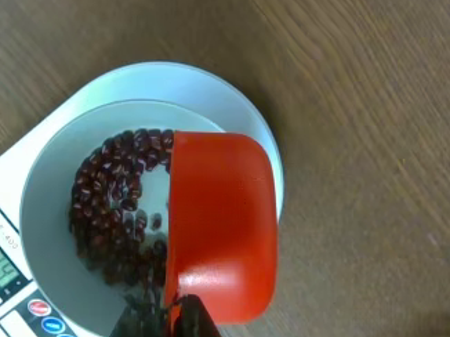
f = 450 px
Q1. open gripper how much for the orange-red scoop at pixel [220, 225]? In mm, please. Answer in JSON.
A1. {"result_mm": 29}

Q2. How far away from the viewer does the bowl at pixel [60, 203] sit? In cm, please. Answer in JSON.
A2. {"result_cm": 25}

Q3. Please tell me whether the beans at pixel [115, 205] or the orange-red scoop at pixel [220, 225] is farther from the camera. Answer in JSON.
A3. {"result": "beans"}

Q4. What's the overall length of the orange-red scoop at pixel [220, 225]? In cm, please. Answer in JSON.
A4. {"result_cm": 5}

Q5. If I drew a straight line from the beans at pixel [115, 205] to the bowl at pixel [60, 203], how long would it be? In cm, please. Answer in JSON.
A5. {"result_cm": 3}

